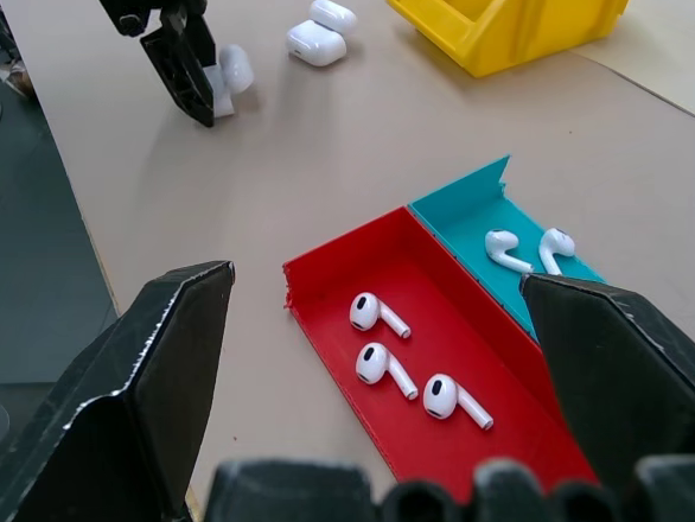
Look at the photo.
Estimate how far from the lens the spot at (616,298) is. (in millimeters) 74
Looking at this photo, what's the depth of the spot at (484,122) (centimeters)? 32.3
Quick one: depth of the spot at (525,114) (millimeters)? 326
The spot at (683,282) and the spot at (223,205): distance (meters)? 0.255
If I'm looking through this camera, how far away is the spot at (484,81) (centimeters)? 35.5
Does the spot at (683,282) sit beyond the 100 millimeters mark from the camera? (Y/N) Y
